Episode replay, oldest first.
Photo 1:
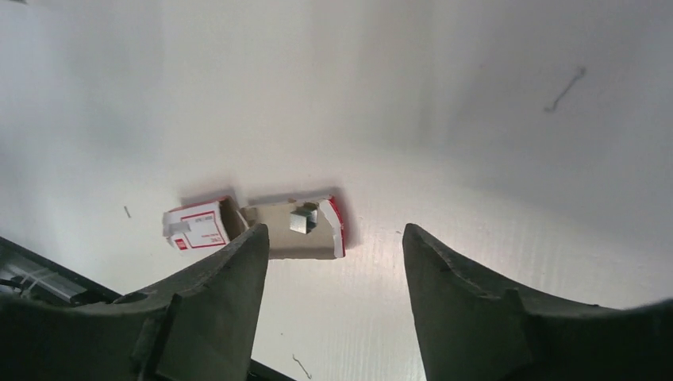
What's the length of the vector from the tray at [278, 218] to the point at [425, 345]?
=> 143mm
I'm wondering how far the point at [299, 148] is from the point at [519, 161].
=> 123mm
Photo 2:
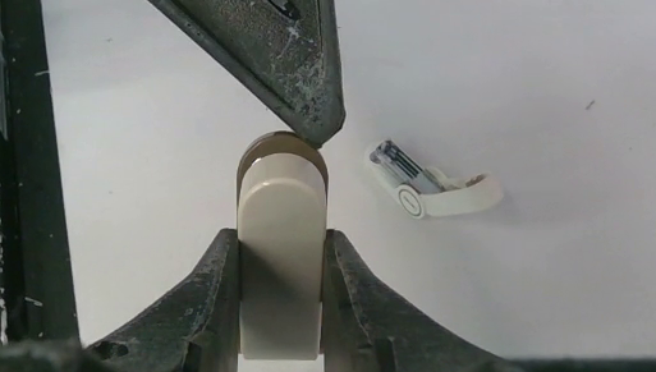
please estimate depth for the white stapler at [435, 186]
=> 374mm
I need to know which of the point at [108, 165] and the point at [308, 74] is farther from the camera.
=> the point at [108, 165]
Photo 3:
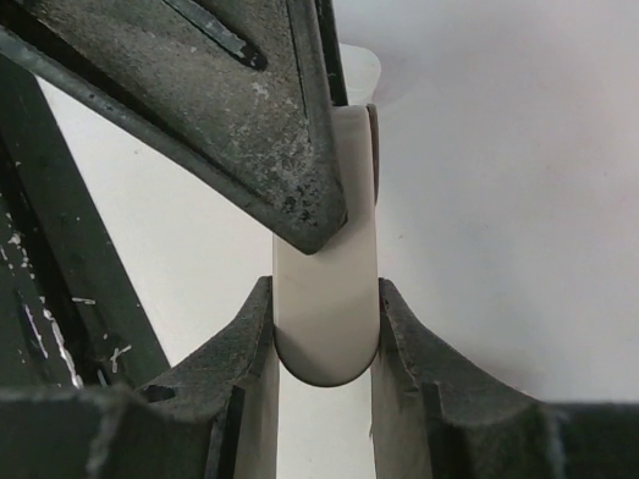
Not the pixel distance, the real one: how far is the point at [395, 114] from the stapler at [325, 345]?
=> 213mm
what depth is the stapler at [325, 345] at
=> 111mm
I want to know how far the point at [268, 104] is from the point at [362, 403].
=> 196mm
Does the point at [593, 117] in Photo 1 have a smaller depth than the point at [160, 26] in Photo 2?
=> yes
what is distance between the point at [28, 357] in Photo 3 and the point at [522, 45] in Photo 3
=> 320mm
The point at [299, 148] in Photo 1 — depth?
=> 215mm
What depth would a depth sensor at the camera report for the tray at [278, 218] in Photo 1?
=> 233mm
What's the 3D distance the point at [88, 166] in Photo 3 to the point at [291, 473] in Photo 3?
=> 191mm
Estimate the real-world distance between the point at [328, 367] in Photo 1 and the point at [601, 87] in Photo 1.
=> 228mm
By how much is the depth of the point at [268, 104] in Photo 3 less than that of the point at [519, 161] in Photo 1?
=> 60mm
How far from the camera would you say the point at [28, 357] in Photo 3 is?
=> 261mm
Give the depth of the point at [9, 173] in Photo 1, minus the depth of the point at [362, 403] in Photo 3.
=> 190mm
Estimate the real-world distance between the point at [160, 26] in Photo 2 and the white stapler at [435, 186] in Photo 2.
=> 260mm
